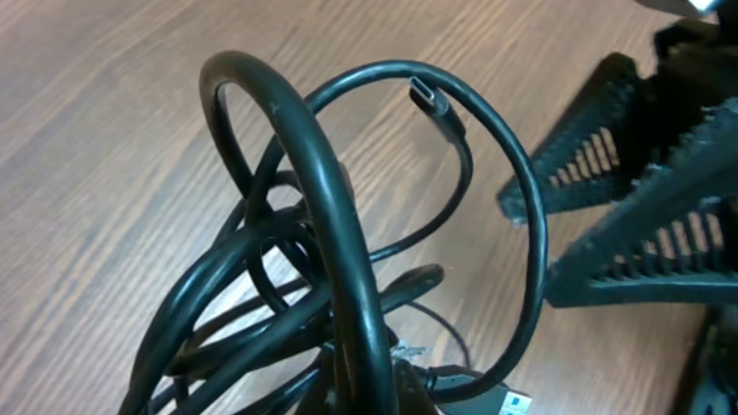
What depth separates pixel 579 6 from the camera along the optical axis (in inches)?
21.73

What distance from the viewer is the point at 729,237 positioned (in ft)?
0.467

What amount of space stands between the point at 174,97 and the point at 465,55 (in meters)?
0.292

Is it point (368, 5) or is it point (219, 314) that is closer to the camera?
point (219, 314)

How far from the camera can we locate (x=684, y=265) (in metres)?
0.150

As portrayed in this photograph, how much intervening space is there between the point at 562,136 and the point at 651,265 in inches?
2.53

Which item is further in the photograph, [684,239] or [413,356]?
[413,356]

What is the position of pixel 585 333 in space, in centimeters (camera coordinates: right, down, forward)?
(19.2, 11.1, 41.7)

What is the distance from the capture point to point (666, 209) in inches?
5.38

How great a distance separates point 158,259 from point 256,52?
0.711 feet

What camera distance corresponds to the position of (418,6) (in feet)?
1.691

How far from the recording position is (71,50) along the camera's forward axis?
0.437 m

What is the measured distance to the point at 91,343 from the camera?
0.358 meters

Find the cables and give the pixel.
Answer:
(349, 256)

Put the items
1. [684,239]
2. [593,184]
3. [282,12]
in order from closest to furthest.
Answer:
[684,239]
[593,184]
[282,12]

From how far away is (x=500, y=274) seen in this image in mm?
424

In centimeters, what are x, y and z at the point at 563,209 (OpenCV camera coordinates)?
(8.5, 0.1, 20.7)

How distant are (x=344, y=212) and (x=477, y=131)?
1.374ft
